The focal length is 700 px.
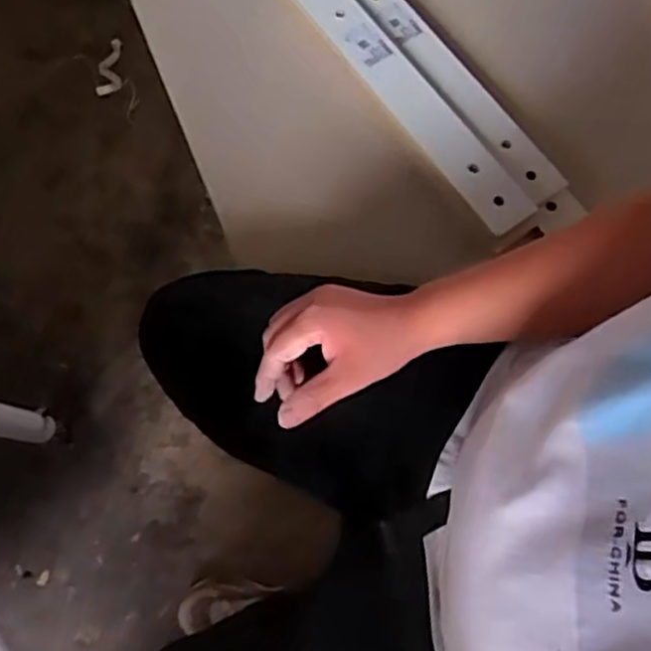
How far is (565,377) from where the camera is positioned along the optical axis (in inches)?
16.03

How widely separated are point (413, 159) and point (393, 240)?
0.302 feet

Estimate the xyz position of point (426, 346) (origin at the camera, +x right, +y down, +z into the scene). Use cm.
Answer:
(8.0, 1.5, 56.0)

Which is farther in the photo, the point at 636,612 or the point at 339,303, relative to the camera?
the point at 339,303

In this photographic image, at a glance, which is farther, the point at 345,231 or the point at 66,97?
the point at 66,97

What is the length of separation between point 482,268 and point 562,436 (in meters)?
0.19

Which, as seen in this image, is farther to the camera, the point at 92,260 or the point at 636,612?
the point at 92,260

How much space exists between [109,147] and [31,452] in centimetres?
63.7

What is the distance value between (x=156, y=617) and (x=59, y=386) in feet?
1.47

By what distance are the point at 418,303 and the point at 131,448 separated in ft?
3.06

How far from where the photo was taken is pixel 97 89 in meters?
1.49

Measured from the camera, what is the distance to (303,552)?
4.206ft

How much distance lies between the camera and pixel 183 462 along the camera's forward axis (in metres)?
1.35

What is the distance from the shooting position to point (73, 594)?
4.171 ft

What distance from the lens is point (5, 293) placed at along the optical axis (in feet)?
4.45

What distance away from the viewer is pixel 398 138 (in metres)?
0.77

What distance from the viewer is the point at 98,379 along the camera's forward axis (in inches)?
53.83

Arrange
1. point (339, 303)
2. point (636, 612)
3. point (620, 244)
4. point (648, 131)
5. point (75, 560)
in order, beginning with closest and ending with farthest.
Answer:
point (636, 612), point (620, 244), point (339, 303), point (648, 131), point (75, 560)

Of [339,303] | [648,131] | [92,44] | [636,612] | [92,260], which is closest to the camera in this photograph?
[636,612]

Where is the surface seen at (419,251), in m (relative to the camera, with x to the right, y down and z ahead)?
(0.106, -0.084, 0.786)

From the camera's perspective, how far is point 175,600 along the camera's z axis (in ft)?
4.02

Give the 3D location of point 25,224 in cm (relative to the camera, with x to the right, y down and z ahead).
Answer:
(-60.7, -20.6, 139.2)

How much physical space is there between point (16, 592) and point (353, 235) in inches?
36.60
